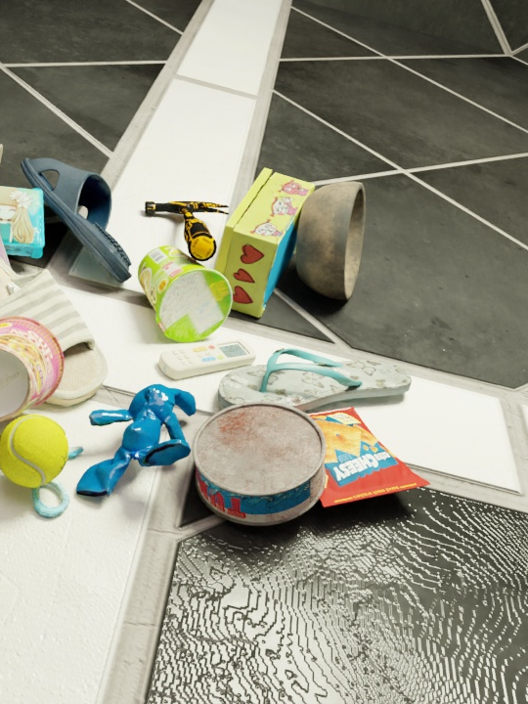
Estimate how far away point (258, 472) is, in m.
0.86
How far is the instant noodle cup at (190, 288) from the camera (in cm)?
111.1
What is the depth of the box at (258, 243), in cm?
122.7
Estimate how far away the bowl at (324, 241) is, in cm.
124.0
